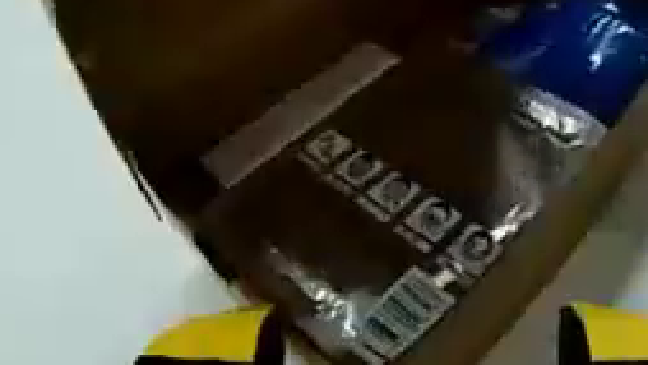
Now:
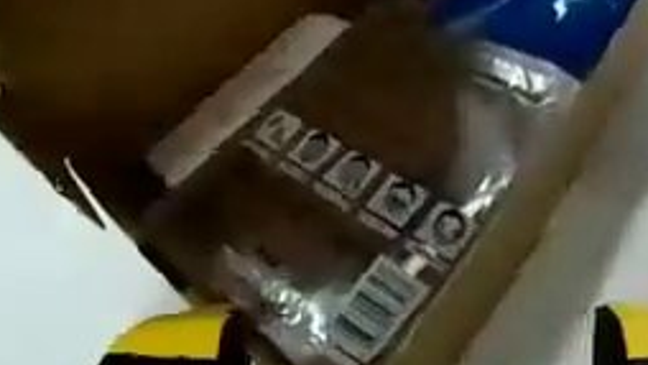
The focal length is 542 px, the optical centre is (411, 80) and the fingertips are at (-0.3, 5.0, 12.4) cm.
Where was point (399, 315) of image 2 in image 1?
[424, 321]
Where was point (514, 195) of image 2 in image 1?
[538, 224]
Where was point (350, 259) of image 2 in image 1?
[384, 266]
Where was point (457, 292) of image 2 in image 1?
[479, 305]
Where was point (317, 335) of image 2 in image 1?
[349, 332]
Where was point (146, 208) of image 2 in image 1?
[203, 205]
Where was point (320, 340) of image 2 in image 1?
[351, 337]
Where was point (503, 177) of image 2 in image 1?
[531, 207]
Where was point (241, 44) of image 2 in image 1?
[299, 67]
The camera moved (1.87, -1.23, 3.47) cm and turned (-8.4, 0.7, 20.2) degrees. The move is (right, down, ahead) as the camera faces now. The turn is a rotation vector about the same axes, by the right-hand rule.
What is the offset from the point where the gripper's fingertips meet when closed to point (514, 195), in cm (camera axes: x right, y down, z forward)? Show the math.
Same point in image 1: (538, 224)
Lens distortion: too large to triangulate
Depth by eye ≈ 19.6 cm
Right of the camera = (x - centre x) * depth / focal length = (514 - 411) * 19.6 / 542 = 3.7 cm
Down from the camera = (y - centre y) * depth / focal length = (195 - 80) * 19.6 / 542 = 4.2 cm
Offset = (right, down, depth) - fingertips = (3.7, 4.2, 19.6) - (-0.3, 5.0, 12.4) = (4.0, -0.8, 7.2) cm
If I closed now, would that point be between the fingertips? no
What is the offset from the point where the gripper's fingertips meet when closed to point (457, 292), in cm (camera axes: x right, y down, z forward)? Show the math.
Same point in image 1: (479, 305)
Lens distortion: too large to triangulate
Depth by eye ≈ 18.1 cm
Right of the camera ≈ 1.6 cm
Down from the camera ≈ 7.5 cm
Offset = (right, down, depth) - fingertips = (1.6, 7.5, 18.1) - (-0.3, 5.0, 12.4) = (1.9, 2.5, 5.7) cm
If I closed now, would that point be between the fingertips? no
